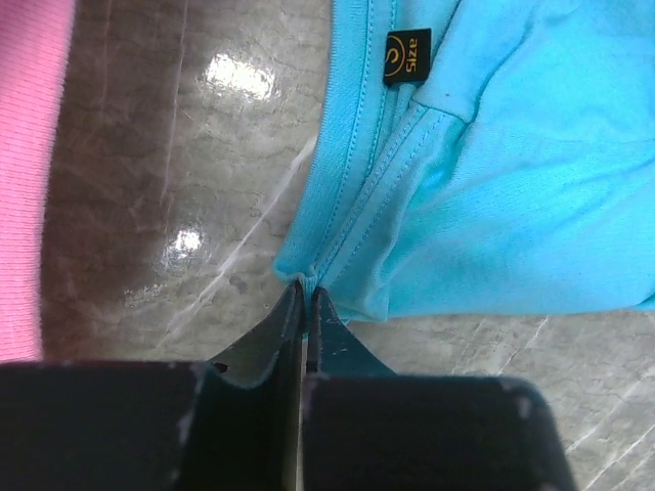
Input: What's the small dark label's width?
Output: 16 mm
